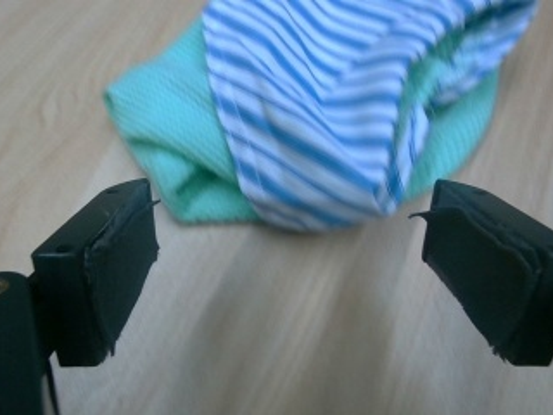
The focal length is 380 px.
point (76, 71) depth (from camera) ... 17.2 cm.
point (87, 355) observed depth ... 7.2 cm.
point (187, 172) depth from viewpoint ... 13.6 cm.
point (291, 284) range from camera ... 12.7 cm.
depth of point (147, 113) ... 14.0 cm.
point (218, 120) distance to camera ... 13.2 cm.
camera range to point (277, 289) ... 12.6 cm.
